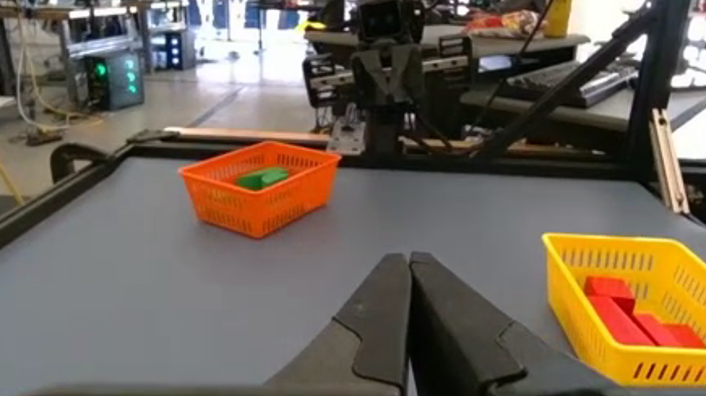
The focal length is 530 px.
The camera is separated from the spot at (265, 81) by 4789 millimeters.
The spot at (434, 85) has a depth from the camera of 590 millimeters.
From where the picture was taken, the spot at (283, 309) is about 422 millimeters away.
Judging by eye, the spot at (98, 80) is 4185 millimeters from the camera.
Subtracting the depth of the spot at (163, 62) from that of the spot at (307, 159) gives -4171 millimeters.
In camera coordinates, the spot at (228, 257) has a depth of 497 millimeters.
